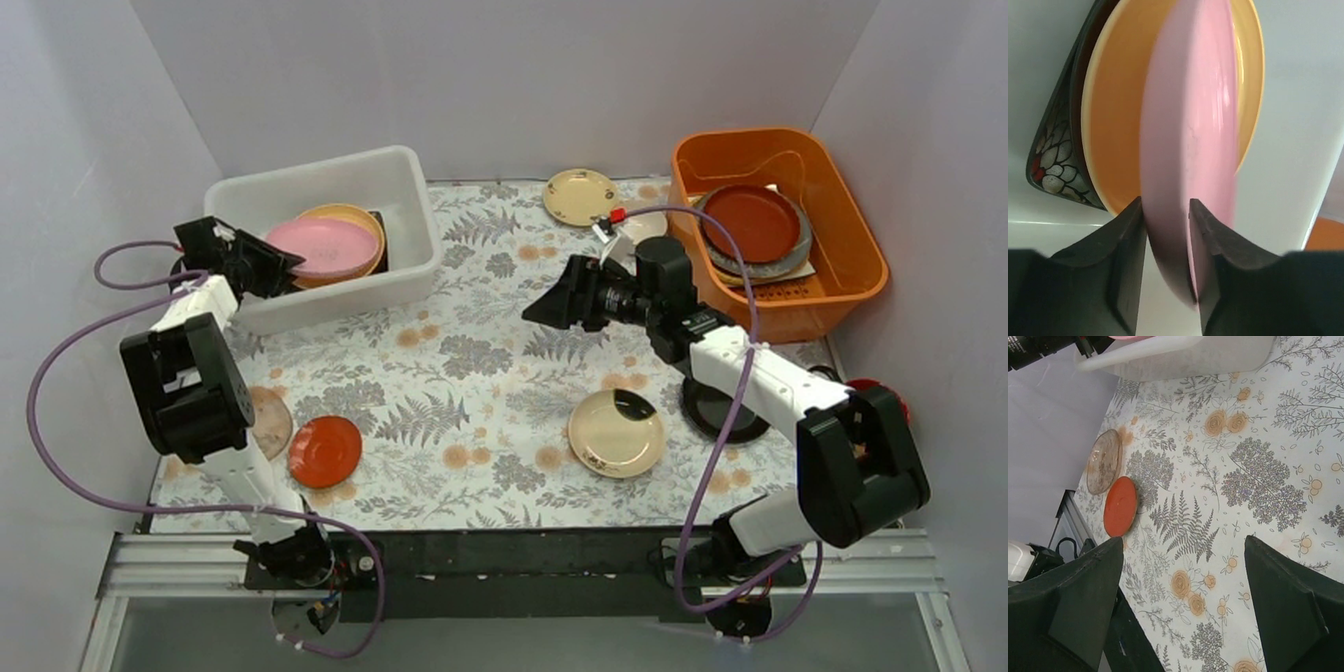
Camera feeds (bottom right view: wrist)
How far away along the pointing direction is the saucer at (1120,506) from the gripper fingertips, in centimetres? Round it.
26 centimeters.
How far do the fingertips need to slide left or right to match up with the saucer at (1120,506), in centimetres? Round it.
Left 12 centimeters.
